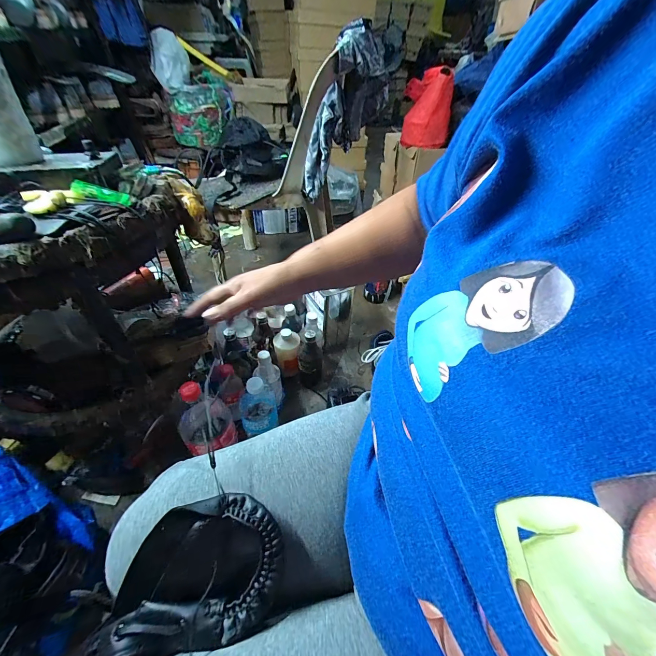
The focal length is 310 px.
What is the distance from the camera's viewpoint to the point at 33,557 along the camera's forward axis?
19.04 inches

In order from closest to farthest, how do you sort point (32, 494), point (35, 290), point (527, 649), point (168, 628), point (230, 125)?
point (527, 649) < point (168, 628) < point (35, 290) < point (32, 494) < point (230, 125)

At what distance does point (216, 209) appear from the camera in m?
0.843

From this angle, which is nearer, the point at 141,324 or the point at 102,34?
the point at 141,324

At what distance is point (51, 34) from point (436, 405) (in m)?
1.548

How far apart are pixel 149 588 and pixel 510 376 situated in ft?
0.979

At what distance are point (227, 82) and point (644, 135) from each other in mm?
1903

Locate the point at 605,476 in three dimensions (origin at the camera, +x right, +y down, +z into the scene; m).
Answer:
(0.087, 0.047, 0.096)

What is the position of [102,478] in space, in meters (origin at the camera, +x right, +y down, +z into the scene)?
(-0.466, 0.310, 0.635)

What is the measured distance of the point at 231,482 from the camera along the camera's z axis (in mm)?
273

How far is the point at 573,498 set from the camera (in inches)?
3.83

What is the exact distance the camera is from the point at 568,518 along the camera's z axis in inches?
3.80

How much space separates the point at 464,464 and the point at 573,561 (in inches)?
1.76

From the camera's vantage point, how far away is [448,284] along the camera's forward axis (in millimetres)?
161

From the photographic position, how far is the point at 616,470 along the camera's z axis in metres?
0.096

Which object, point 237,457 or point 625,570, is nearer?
point 625,570

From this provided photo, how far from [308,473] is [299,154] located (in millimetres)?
857

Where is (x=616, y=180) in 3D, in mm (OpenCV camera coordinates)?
(118, -61, 126)

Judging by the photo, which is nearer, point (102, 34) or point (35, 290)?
point (35, 290)

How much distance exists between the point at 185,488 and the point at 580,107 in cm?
36.5

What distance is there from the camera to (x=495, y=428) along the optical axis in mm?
122

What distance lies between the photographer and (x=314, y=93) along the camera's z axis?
778mm

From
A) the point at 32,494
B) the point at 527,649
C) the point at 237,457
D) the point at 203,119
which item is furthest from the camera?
the point at 203,119
